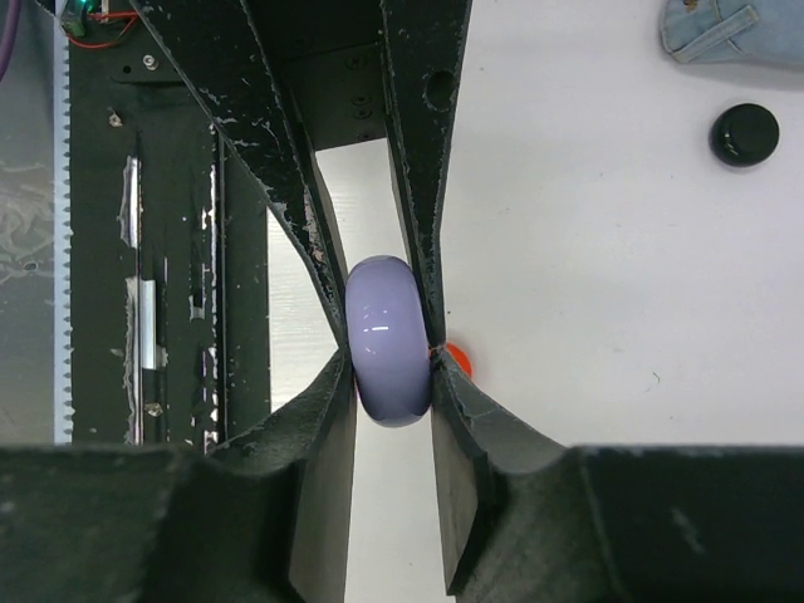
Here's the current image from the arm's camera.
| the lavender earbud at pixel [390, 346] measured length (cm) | 4.6 |
